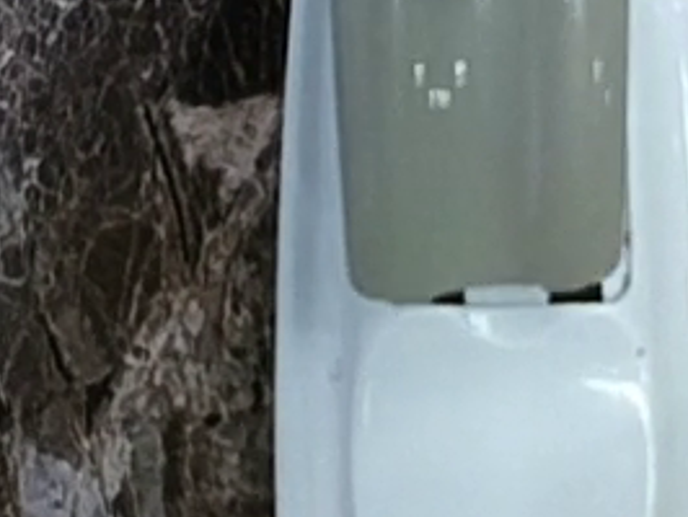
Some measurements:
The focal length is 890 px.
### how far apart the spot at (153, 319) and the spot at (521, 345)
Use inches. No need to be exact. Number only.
2

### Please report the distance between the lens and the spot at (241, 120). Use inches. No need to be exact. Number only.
4

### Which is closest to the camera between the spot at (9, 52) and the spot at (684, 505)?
spot at (684, 505)

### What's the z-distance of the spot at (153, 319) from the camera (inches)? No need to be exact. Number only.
4

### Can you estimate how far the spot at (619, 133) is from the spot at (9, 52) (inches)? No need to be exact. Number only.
4

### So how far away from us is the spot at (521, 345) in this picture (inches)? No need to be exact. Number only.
3

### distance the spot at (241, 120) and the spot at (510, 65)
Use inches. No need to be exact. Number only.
2

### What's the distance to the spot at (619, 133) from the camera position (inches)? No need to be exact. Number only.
3

